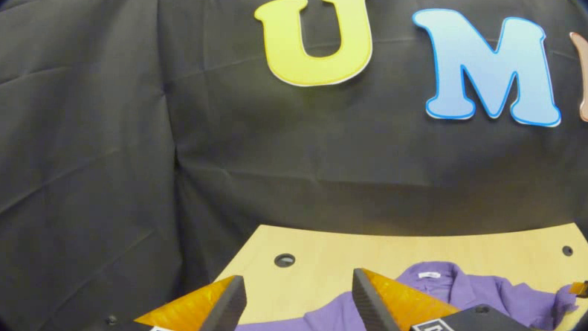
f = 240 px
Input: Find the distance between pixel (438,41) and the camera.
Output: Around 44.4cm.
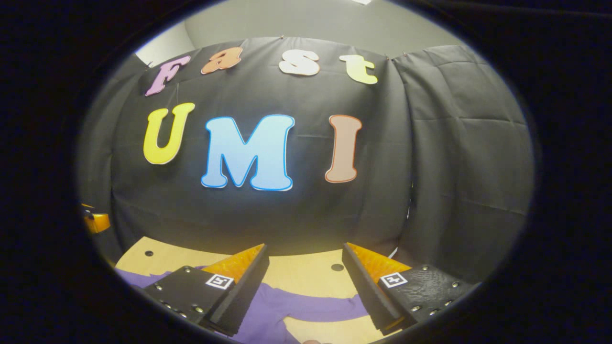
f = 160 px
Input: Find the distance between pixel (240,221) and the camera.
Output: Around 55.6cm.
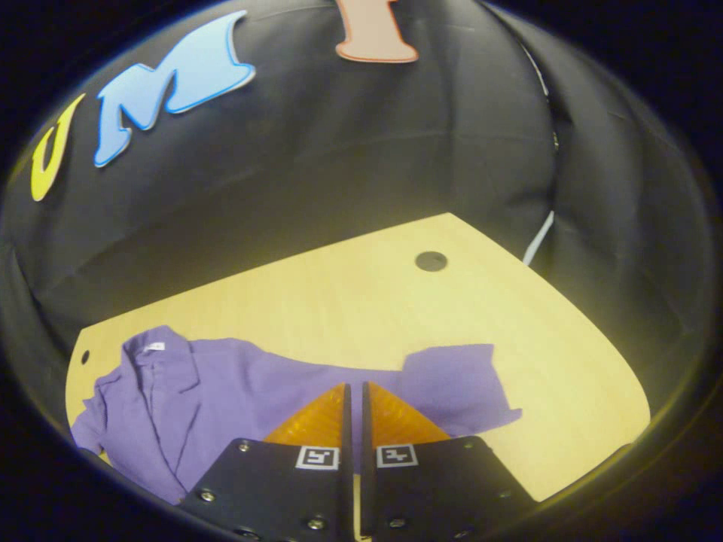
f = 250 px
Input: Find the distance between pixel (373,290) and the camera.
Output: Around 35.4cm.
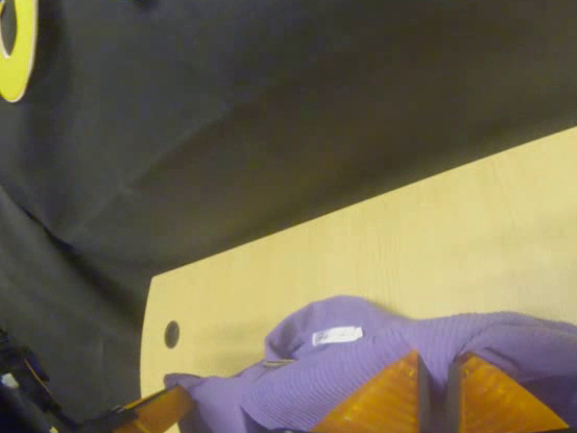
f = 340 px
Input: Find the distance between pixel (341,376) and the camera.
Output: Around 14.9cm.
